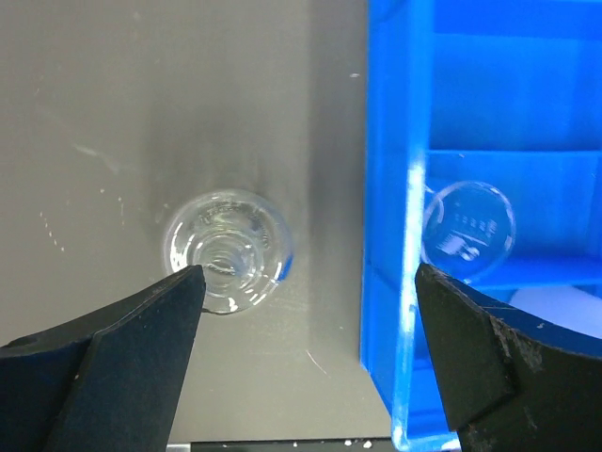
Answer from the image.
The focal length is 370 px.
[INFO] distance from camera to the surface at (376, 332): 256 millimetres
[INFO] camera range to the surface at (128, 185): 246 millimetres
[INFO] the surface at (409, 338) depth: 197 millimetres
